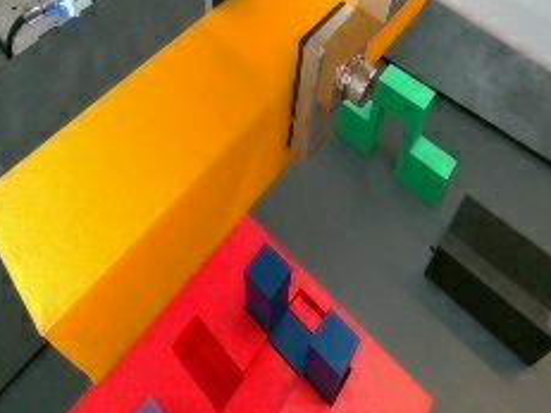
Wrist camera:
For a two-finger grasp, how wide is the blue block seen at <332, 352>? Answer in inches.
Approx. 1.3in

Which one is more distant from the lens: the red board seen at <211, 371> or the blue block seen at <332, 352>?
The red board

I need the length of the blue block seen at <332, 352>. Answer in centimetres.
Approx. 5.3cm

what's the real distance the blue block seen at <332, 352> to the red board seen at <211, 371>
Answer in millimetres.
Approx. 141mm

